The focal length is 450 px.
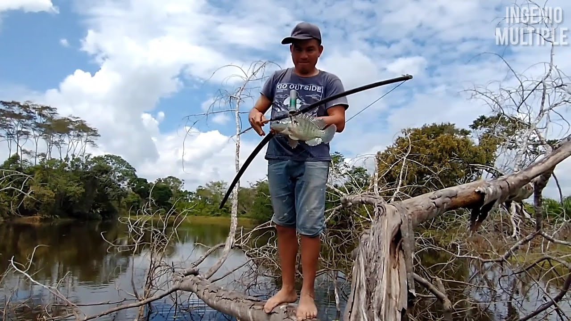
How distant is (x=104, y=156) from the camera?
21969 millimetres

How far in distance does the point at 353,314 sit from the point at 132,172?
16.9 metres

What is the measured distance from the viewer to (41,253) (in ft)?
35.8

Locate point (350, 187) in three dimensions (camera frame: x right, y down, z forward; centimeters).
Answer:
(77, 32, 531)

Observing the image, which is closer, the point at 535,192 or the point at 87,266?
the point at 535,192

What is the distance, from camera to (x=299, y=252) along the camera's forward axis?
190 inches

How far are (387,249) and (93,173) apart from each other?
2070 centimetres

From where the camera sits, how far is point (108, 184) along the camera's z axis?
19062 mm

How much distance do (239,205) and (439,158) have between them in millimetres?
5097

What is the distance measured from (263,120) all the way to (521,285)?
4.63m

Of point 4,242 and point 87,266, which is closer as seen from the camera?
point 87,266

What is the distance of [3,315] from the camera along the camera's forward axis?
5570 millimetres

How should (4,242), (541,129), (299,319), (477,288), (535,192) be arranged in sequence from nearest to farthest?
(299,319) → (535,192) → (541,129) → (477,288) → (4,242)

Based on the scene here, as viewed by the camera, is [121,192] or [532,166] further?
[121,192]

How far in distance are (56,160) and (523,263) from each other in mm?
21523

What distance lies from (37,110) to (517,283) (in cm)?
2191

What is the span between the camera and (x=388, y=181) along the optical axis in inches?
309

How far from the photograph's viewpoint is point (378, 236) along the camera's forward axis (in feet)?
5.43

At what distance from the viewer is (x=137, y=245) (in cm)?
489

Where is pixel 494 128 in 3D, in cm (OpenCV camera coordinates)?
(197, -30, 423)

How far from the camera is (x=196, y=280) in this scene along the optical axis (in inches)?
131

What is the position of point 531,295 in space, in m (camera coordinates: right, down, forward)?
(2.87, 1.58, 5.25)

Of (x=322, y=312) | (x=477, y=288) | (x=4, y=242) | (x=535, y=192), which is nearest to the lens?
(x=535, y=192)
